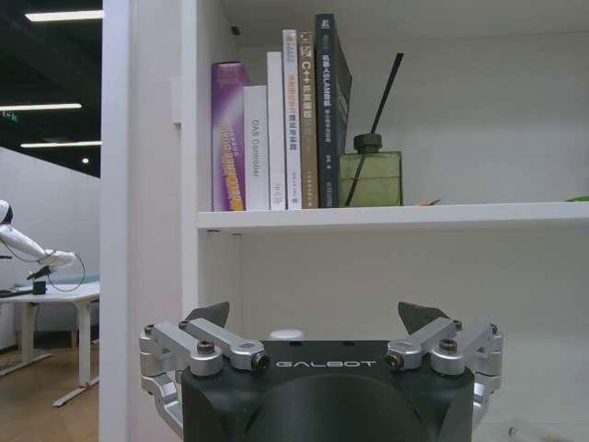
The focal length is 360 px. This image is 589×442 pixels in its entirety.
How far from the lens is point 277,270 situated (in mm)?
635

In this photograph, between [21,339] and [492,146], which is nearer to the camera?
[492,146]

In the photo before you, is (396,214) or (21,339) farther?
(21,339)

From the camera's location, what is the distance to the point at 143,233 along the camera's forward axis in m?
0.674

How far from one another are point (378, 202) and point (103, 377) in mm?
572

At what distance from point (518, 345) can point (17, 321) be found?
4522mm

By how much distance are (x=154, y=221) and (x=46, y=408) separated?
2561 millimetres

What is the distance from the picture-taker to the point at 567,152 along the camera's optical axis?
61.8 cm

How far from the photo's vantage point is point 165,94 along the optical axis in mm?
683

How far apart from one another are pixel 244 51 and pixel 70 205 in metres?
4.692

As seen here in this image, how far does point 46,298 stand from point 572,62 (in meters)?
3.224

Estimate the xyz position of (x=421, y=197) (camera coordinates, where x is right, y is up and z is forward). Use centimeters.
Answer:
(22.3, 5.1, 63.0)

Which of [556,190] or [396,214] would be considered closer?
[396,214]

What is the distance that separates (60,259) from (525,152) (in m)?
3.020

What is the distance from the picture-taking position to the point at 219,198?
0.465 m

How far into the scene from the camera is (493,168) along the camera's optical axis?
62.5 centimetres

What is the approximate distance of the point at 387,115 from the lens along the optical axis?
64.0cm

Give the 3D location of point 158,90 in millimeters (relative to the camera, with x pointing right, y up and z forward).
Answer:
(-256, 258, 684)

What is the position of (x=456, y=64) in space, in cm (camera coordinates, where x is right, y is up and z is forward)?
(28.8, 28.6, 63.5)

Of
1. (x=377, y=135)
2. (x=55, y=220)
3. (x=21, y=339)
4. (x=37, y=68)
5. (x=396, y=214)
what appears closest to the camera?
(x=396, y=214)

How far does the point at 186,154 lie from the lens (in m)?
0.408

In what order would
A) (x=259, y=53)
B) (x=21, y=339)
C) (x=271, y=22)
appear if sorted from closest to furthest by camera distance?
(x=271, y=22) → (x=259, y=53) → (x=21, y=339)

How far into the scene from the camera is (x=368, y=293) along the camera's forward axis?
62.6 centimetres
